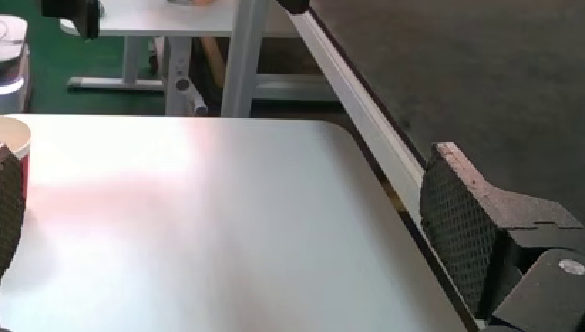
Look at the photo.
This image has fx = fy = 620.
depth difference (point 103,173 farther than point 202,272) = 109 mm.
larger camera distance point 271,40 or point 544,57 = Point 271,40.
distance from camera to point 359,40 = 764 mm.
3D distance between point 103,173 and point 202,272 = 220 mm.
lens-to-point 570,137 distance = 638 mm.
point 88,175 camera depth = 815 mm.
